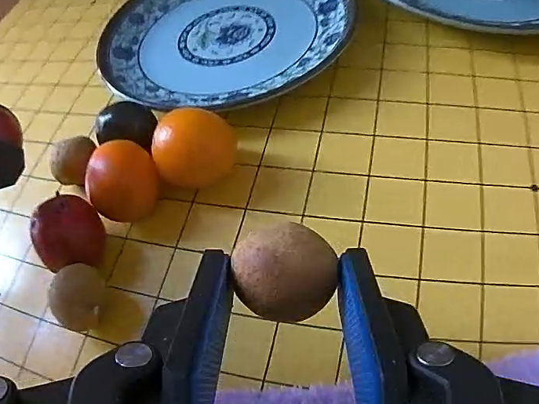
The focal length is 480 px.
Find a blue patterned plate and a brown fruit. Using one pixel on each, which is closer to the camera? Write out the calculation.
Blue patterned plate: at (231, 31), depth ≈ 27.1 cm
Brown fruit: at (284, 265), depth ≈ 10.9 cm
Depths: 10.9 < 27.1
Answer: brown fruit
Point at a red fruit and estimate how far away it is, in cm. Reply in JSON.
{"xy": [66, 230], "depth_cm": 16.5}
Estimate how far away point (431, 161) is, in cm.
19.8
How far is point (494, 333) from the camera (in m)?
0.146
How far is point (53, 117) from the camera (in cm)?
24.9
